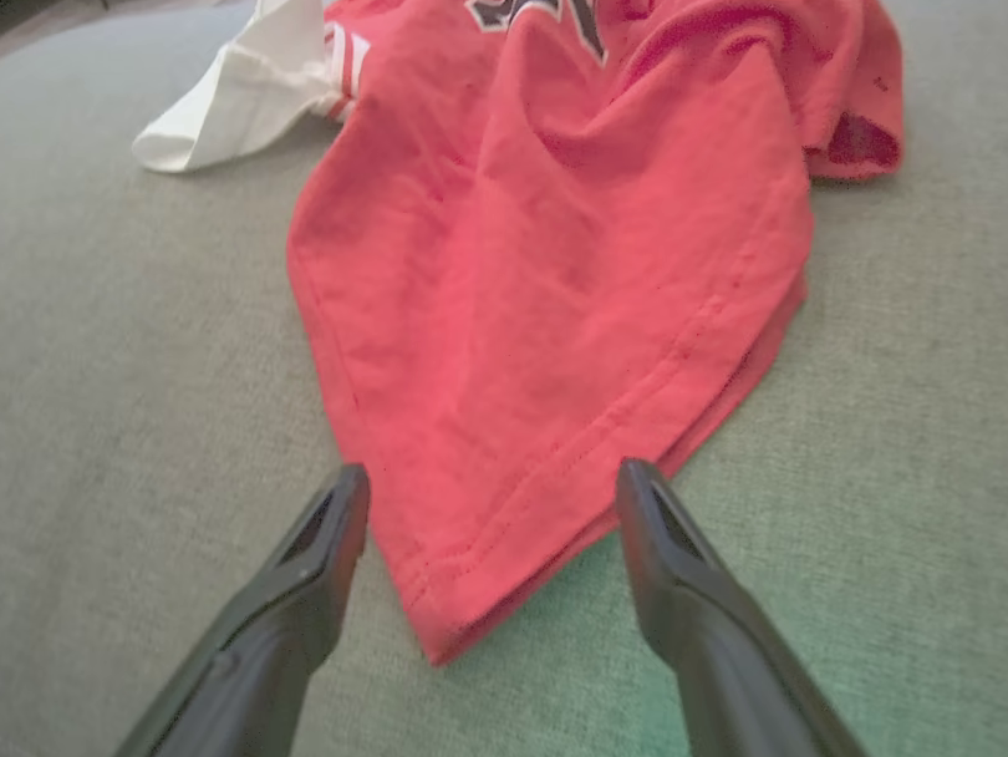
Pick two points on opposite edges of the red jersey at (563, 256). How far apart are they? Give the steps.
Physical span ≈ 19.9 cm
Edges: (313, 356), (901, 123)
Span in pixels = sqrt((901 - 313)^2 + (356 - 123)^2) = 632 px
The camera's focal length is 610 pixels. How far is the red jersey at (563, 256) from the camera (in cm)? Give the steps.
Depth = focal length * physical span / span in pixels = 610 * 19.9 / 632 = 19.2 cm
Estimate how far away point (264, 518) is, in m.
0.164
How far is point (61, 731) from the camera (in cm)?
15.0
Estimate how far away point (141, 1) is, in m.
1.759
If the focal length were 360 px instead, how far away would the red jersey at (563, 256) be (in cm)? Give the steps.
Depth = focal length * physical span / span in pixels = 360 * 19.9 / 632 = 11.3 cm
